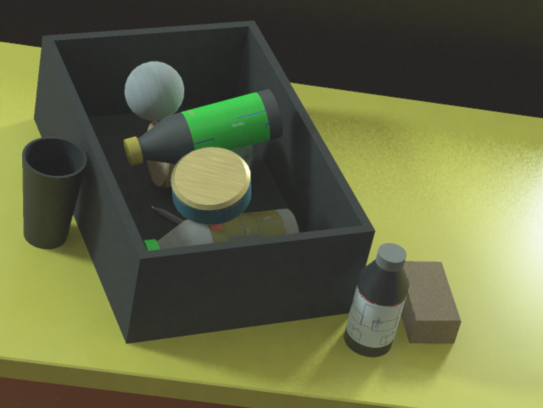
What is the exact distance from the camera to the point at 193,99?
221.3cm

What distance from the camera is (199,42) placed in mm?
2157

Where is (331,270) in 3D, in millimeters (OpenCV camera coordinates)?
(63, 71, 1937)

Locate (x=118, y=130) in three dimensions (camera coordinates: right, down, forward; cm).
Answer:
(-18.1, -8.7, 216.4)

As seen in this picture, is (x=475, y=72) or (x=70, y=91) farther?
(x=475, y=72)

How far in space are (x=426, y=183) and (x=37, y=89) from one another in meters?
0.475

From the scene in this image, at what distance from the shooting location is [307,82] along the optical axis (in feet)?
8.048

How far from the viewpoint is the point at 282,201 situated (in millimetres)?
2116

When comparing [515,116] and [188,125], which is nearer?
[188,125]

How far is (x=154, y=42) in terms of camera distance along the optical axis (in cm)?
213.3

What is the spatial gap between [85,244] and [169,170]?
128 mm

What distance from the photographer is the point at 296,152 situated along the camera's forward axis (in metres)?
2.071

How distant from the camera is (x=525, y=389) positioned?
1.949 meters

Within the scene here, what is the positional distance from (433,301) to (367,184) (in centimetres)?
23.8

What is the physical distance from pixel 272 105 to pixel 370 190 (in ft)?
0.693

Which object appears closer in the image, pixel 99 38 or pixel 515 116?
pixel 99 38

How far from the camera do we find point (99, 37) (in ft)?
6.890
